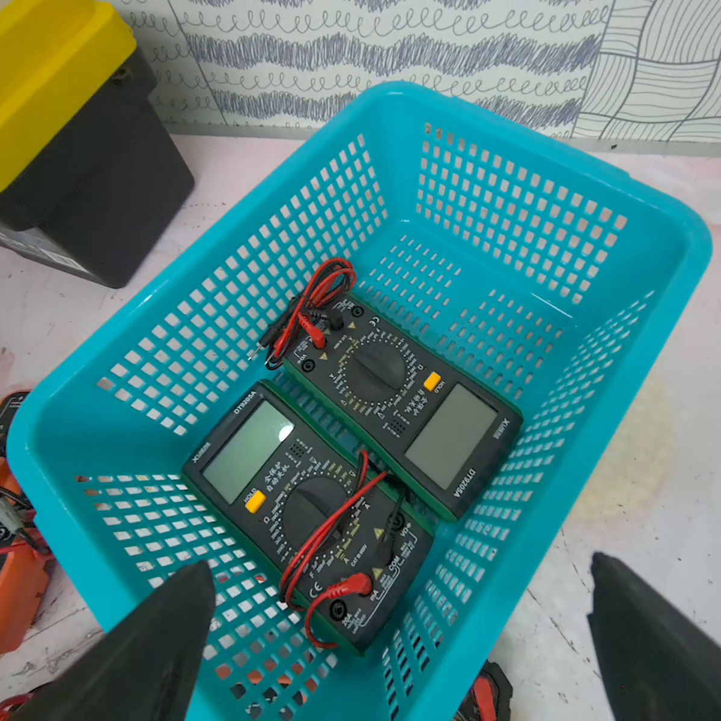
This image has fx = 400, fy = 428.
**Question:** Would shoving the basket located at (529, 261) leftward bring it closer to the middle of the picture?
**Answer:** yes

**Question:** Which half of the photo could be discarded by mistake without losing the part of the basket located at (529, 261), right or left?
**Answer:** left

